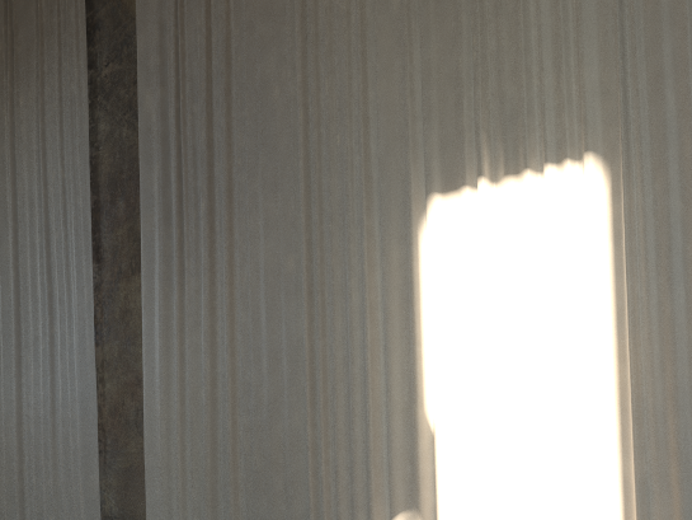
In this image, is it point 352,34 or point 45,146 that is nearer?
point 352,34

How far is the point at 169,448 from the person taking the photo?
40.8 feet

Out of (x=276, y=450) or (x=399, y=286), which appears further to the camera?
(x=276, y=450)

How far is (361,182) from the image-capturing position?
36.2 ft

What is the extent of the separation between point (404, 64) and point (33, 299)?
622cm

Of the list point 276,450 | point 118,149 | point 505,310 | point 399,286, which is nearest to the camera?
point 505,310

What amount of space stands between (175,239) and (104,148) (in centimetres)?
211

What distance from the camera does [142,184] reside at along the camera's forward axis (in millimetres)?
13319

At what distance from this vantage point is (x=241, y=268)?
12.0 metres

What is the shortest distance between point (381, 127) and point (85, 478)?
568cm

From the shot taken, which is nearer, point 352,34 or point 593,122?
point 593,122

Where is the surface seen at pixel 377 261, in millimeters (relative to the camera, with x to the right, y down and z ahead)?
(303, 20, 10871)

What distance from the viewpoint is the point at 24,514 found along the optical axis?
1408cm

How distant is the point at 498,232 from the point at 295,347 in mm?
2537

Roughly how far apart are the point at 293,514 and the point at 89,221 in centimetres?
493

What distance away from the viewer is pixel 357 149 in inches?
442

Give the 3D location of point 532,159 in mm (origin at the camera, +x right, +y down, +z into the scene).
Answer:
(1589, -830, 9846)

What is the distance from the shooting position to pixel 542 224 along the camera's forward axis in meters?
9.72

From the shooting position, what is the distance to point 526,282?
9635 mm

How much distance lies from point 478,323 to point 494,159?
1429 mm

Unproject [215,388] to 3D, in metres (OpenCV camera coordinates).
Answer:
(-1.42, 1.37, 12.07)

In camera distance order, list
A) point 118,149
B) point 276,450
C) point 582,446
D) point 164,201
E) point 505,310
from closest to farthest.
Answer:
point 582,446 < point 505,310 < point 276,450 < point 164,201 < point 118,149

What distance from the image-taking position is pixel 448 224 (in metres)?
10.3
